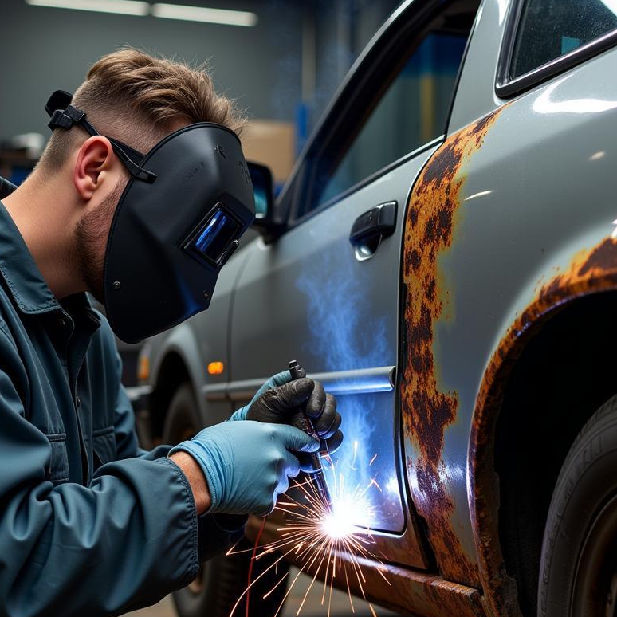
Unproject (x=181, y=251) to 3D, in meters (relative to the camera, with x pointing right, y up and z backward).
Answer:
(-0.24, 0.11, -1.77)

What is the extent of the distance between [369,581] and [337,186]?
634 cm

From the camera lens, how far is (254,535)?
9.66 feet

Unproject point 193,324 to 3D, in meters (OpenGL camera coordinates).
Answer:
(-0.42, -0.06, -3.40)

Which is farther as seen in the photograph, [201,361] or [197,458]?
[201,361]

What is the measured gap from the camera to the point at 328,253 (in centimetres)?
235

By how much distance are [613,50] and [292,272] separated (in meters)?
1.27

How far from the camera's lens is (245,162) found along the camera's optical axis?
6.56 ft

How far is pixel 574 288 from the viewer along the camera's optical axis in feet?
4.52

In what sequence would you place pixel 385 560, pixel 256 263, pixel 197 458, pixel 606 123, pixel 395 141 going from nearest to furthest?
pixel 606 123 < pixel 197 458 < pixel 385 560 < pixel 256 263 < pixel 395 141

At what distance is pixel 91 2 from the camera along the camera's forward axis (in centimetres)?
1039

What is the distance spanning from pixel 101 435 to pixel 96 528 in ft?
2.31

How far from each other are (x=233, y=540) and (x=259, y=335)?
3.10 feet

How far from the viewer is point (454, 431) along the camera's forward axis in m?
1.72

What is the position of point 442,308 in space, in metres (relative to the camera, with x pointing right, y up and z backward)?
(0.25, 0.00, -1.75)

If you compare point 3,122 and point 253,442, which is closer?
point 253,442

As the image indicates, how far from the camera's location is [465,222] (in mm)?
1681

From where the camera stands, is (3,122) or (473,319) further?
(3,122)

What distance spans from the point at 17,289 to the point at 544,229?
0.90m

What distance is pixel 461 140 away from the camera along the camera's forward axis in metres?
1.82

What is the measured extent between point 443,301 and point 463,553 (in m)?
0.47

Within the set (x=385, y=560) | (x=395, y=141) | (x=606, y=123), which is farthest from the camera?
(x=395, y=141)

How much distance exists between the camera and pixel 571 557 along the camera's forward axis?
4.74ft
